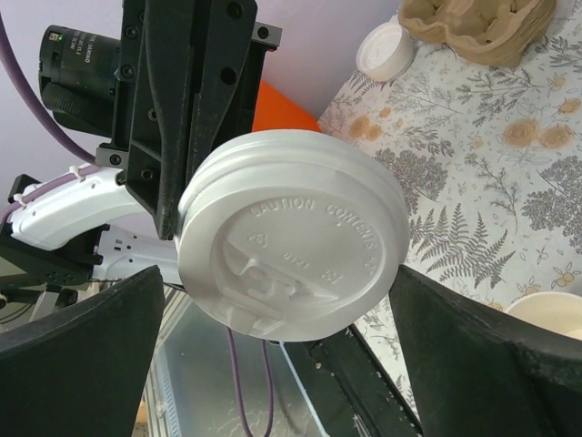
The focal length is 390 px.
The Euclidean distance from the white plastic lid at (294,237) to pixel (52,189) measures 14.1 in.
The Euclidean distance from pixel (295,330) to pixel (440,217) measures 17.3 in.
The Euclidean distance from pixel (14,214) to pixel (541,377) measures 19.2 in.
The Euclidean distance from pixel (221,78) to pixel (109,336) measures 5.0 in.
